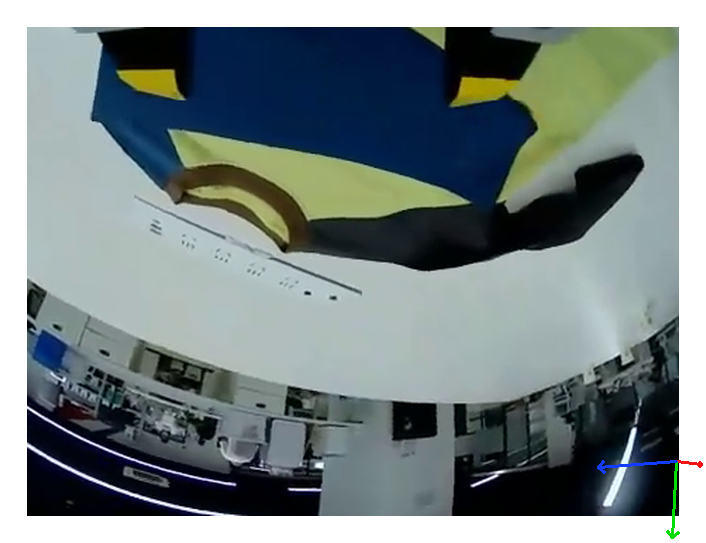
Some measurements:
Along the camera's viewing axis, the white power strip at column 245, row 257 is 0.317 m out.
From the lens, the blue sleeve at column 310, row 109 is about 0.169 m away.
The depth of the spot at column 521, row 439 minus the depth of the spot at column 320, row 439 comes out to 2.398 m.
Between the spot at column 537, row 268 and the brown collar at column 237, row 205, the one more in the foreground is the brown collar at column 237, row 205.
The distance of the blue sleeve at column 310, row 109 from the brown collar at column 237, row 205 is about 0.116 m.
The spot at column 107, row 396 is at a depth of 3.538 m.
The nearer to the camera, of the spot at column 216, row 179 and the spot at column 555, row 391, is the spot at column 216, row 179.
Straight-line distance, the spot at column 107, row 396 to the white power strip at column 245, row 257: 5.687 m.
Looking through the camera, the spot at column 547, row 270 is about 0.336 m away.
